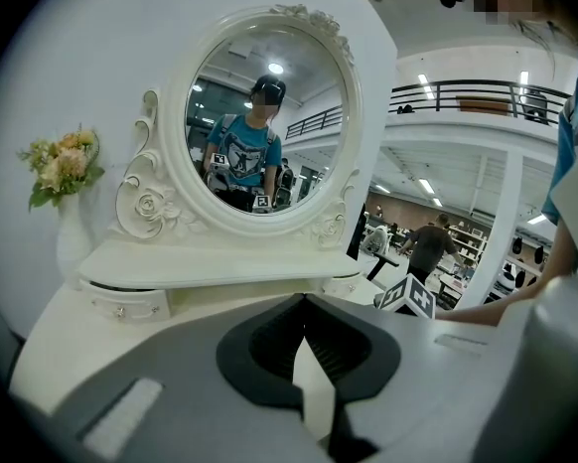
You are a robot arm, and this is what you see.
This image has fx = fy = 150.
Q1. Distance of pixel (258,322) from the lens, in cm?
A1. 7.0

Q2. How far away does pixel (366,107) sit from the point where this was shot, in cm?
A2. 38.7

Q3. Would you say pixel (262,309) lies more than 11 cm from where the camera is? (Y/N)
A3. N.

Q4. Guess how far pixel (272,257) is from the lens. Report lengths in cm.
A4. 40.7

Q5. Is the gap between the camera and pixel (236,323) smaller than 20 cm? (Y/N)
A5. Y.

